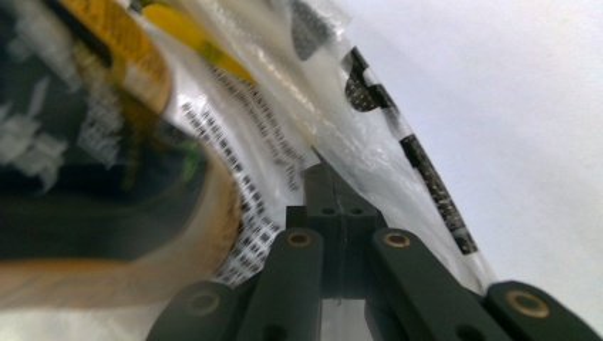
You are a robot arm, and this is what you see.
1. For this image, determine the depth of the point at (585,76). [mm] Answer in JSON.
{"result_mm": 119}
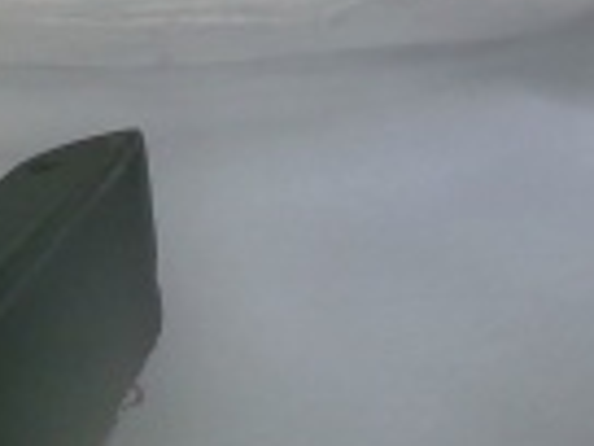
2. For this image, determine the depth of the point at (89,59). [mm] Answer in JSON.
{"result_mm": 303}
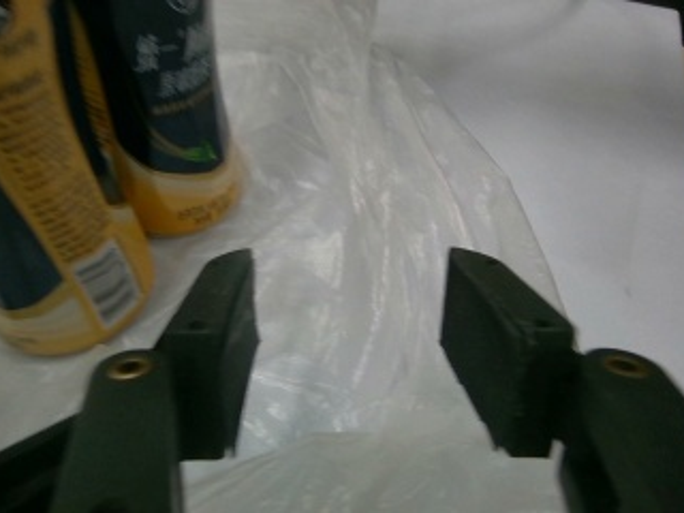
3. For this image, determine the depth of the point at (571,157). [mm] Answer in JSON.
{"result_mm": 272}
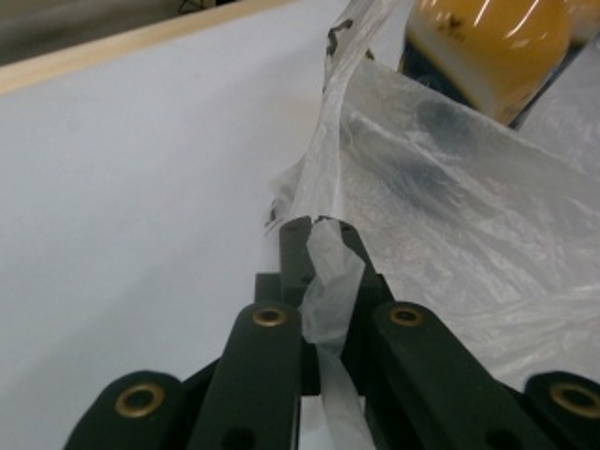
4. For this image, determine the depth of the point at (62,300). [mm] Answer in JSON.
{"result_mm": 189}
